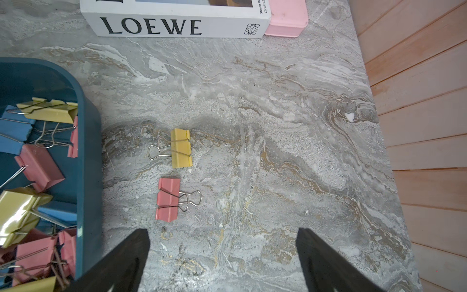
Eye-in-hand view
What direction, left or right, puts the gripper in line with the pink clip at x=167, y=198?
left

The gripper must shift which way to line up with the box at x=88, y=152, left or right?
left

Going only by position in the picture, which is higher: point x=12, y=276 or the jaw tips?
The jaw tips

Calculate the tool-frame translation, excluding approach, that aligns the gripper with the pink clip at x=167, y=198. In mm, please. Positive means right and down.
-76, 68

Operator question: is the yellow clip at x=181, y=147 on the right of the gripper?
No

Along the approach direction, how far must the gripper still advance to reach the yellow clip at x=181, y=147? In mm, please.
140

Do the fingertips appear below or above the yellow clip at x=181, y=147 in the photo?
Below

